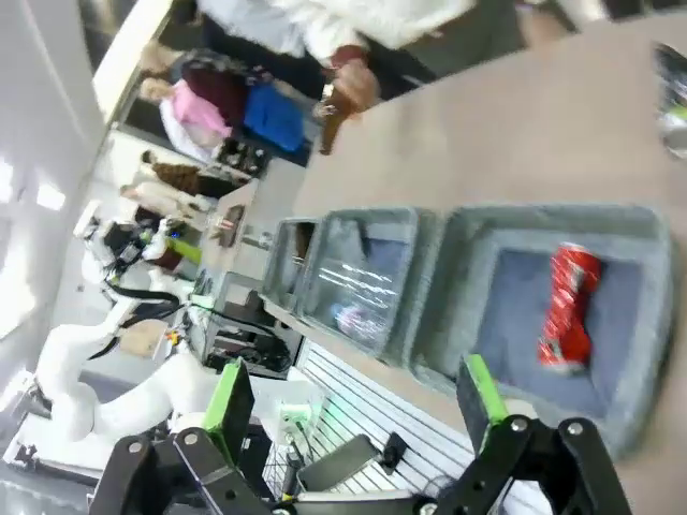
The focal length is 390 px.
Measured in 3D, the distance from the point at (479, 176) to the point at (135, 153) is 599.5 centimetres.
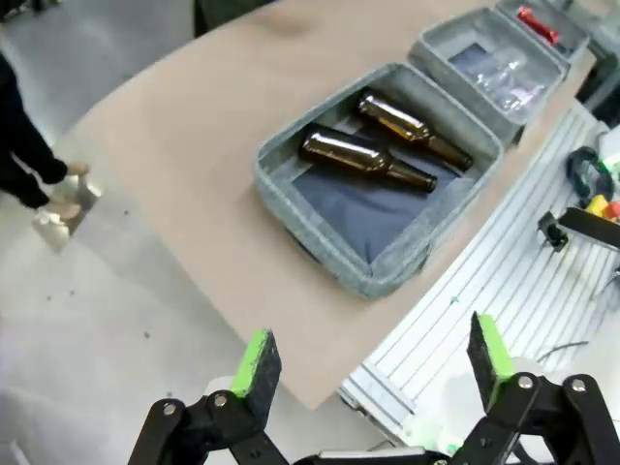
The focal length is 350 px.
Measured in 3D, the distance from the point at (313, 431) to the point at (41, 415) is 114.0 centimetres.
